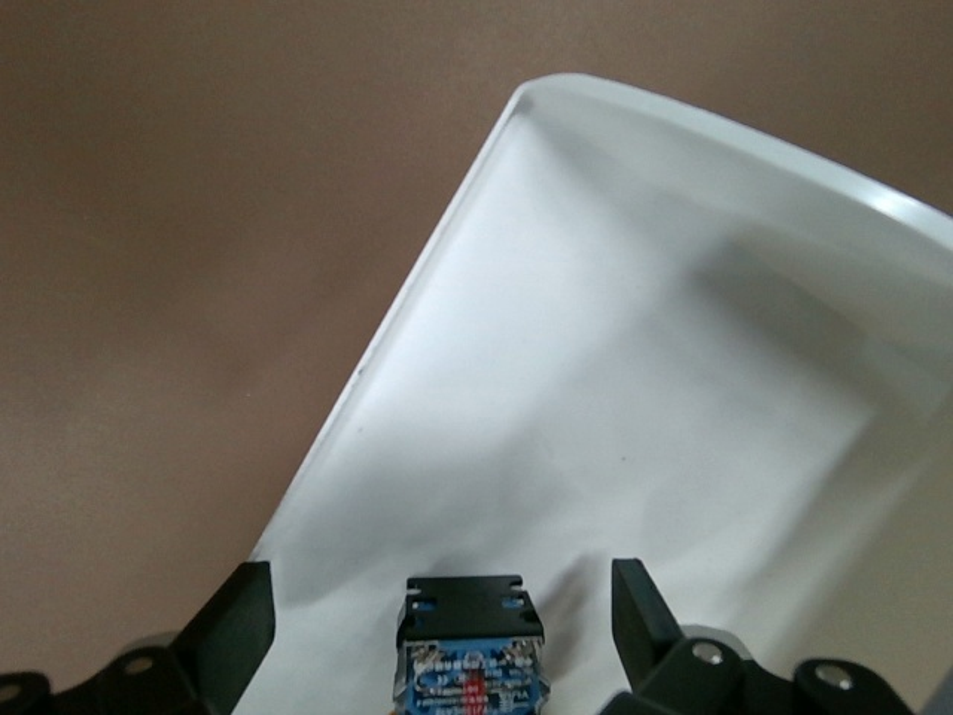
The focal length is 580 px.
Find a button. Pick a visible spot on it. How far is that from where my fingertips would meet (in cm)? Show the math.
Where the fingertips would meet: at (442, 569), depth ~ 16.4 cm
Button: at (465, 648), depth ~ 13.5 cm
Ahead = object depth - fingertip depth = 13.5 - 16.4 = -2.9 cm
Right of the fingertips ~ 0.7 cm
Down from the fingertips ~ 0.8 cm
Straight-line distance = sqrt(ahead**2 + right**2 + down**2) = sqrt((-2.9)**2 + 0.7**2 + 0.8**2) = 3.1 cm
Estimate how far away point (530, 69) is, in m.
0.344
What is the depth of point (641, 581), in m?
0.133
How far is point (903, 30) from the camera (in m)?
0.364
